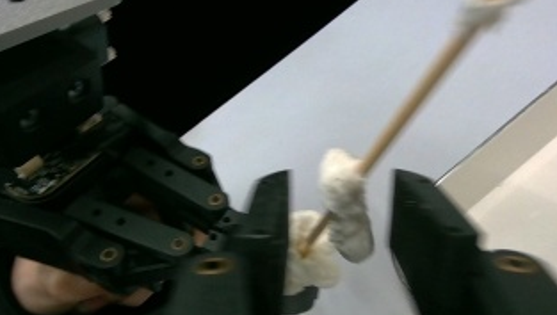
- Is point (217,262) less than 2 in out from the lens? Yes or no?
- No.
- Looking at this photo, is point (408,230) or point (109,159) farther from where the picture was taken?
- Point (109,159).
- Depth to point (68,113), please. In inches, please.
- 6.2 in.
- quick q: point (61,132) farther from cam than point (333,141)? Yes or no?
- No.
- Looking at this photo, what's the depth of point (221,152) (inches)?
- 14.7 in.
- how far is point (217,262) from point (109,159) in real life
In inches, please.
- 4.5 in.
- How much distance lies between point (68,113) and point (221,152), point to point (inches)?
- 8.6 in.
